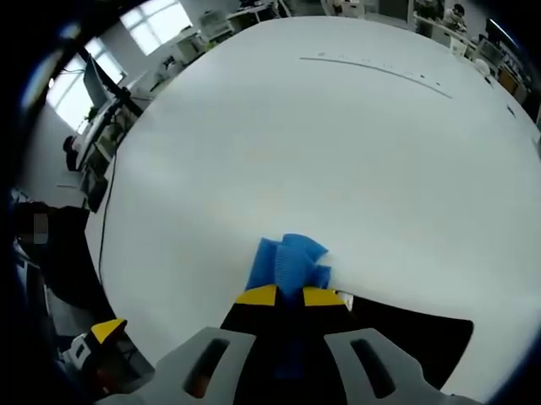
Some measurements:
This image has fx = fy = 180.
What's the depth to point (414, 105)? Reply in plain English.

The camera sees point (414, 105) at a depth of 6.6in.

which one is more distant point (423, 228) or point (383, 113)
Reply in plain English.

Of the pair point (423, 228) and point (383, 113), the one farther out is point (383, 113).

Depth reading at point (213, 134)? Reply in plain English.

The camera sees point (213, 134) at a depth of 8.6in.

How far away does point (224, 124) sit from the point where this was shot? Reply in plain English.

The distance between the camera and point (224, 124) comes out to 8.7in.

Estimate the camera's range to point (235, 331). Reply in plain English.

The z-distance from the camera to point (235, 331) is 2.4in.

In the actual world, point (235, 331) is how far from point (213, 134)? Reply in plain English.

The segment joining point (235, 331) and point (213, 134) has a length of 9.1in.

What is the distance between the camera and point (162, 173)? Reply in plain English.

From the viewpoint of this photo, point (162, 173) is 8.7in away.

